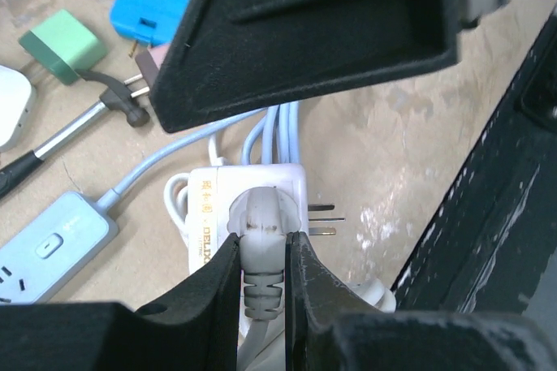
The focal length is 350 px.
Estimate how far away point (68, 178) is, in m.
0.277
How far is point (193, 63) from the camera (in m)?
0.091
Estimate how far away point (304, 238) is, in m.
0.143
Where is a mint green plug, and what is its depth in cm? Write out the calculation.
Pixel: (60, 42)
Endpoints: (43, 65), (83, 25)
Span in pixels = sqrt((83 - 43)**2 + (65 - 25)**2) = 57 px
True span ~ 4.4 cm
Depth = focal length * true span / span in pixels = 350 * 4.4 / 57 = 27.0 cm
